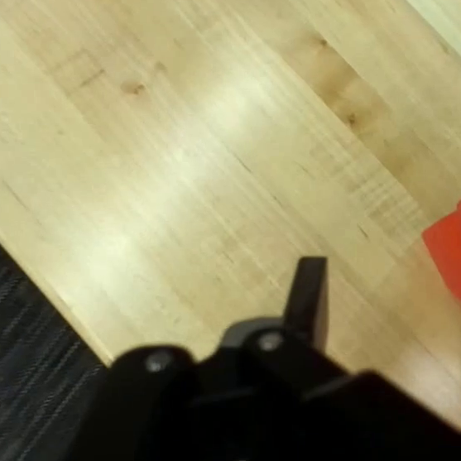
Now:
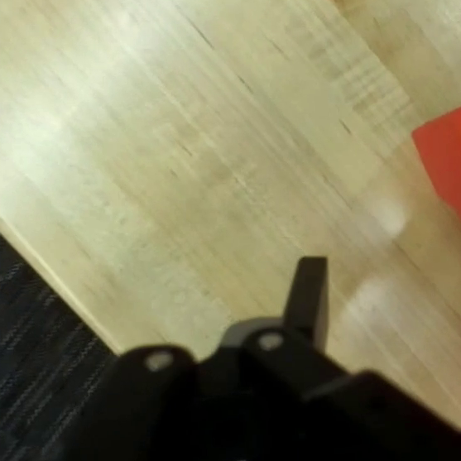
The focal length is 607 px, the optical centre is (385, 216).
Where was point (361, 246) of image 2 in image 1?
[380, 336]
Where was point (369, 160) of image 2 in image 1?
[385, 260]
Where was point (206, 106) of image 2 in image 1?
[245, 221]
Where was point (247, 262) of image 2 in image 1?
hidden
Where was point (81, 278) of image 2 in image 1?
hidden
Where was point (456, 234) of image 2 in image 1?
out of view
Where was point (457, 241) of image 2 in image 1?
out of view
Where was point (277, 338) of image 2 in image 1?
on the gripper
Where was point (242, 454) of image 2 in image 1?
on the gripper
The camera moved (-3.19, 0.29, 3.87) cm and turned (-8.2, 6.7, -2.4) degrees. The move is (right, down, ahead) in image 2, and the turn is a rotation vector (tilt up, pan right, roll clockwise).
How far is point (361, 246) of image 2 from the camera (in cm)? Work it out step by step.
Match in image 1: (380, 336)
Lens distortion: small
Without the rotation = (380, 336) rotated by (8.2, -6.7, 2.4) degrees = (306, 246)
Disparity in x = 306 - 361 = -55 px
Pixels from centre = 306 - 385 = -79 px
Depth = (focal length * move right - pixels from centre * move ahead) / disparity = (607 * (-3.19) - (-79) * 3.87) / (-55) = (-1936.33 - (-305.73)) / (-55) = -1630.6 / (-55) = 29.6 cm
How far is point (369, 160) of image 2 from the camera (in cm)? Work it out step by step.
Match in image 1: (385, 260)
Lens distortion: small
Without the rotation = (385, 260) rotated by (8.2, -6.7, 2.4) degrees = (314, 171)
Disparity in x = 314 - 369 = -55 px
Pixels from centre = 314 - 385 = -71 px
Depth = (focal length * move right - pixels from centre * move ahead) / disparity = (607 * (-3.19) - (-71) * 3.87) / (-55) = (-1936.33 - (-274.77)) / (-55) = -1661.56 / (-55) = 30.2 cm
